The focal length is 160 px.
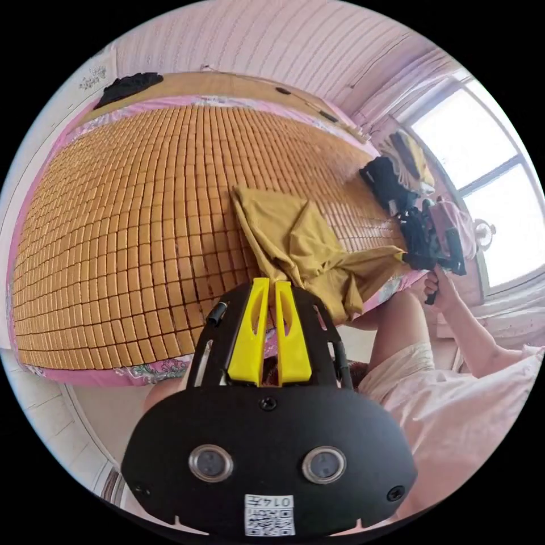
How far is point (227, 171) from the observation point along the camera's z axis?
1.198ft

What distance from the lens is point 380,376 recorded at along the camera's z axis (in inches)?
14.55

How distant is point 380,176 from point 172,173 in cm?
84.7

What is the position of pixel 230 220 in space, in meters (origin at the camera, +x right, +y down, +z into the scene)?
(-0.100, -0.127, 0.335)

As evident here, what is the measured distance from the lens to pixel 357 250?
482 millimetres

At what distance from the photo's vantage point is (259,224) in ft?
1.166

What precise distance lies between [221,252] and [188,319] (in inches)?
5.73

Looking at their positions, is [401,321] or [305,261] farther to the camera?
[401,321]

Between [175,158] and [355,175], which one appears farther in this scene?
[355,175]

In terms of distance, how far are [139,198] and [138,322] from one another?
273 mm

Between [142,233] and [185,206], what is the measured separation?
0.112m

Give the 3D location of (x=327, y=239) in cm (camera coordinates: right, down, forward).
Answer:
(14.8, -10.8, 42.8)

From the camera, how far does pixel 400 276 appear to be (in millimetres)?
586

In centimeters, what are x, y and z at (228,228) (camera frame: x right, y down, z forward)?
(-10.1, -10.7, 32.9)

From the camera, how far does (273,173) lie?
16.71 inches

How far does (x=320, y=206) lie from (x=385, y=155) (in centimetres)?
53.8

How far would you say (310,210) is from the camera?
0.427 metres

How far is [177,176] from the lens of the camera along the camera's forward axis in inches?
12.09

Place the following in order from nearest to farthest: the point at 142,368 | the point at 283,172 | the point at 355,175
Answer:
the point at 142,368
the point at 283,172
the point at 355,175

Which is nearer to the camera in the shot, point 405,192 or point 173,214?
point 173,214

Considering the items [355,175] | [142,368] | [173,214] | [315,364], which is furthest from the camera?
[355,175]

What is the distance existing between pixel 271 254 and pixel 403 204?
30.35 inches

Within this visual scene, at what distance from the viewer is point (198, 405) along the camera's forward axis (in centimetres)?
4.3
